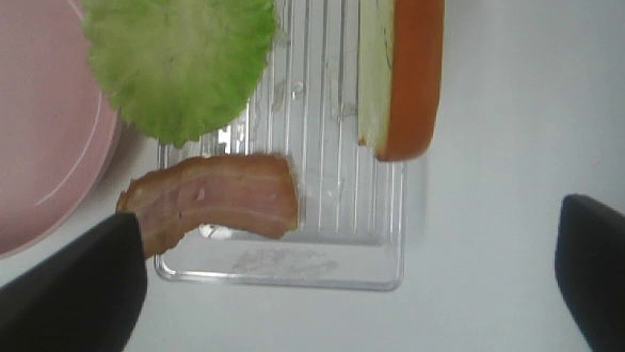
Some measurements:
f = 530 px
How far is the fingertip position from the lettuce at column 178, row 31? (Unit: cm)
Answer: 19.8 cm
